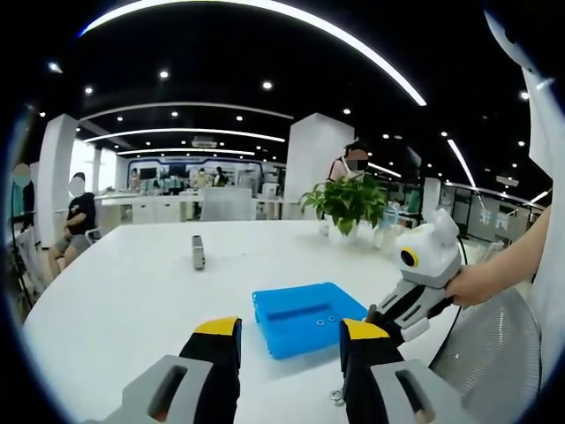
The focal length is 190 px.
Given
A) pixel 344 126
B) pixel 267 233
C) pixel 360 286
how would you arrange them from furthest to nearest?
1. pixel 344 126
2. pixel 267 233
3. pixel 360 286

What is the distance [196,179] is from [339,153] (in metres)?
3.901

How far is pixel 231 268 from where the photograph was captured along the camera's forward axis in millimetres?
503

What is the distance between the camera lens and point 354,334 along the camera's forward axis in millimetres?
83

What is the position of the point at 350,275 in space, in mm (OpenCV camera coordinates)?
(171, 137, 530)

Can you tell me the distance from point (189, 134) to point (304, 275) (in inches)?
220.25

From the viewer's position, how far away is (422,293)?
6.81 inches

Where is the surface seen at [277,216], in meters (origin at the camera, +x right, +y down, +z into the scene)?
(-0.326, -0.269, 3.942)

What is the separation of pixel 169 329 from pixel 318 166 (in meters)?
3.173

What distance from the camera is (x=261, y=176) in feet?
16.312

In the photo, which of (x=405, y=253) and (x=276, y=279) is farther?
(x=276, y=279)

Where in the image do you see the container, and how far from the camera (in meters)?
[305,319], 0.319 meters

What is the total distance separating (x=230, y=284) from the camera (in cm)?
41.8

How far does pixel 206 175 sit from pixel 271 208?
2.391m

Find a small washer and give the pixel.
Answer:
(335,397)

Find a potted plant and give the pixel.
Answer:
[349,201]

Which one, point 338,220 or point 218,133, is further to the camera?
point 218,133

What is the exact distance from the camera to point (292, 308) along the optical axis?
0.338 meters

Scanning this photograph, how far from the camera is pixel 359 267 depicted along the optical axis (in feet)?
1.944

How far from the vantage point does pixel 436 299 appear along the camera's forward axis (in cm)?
14.9
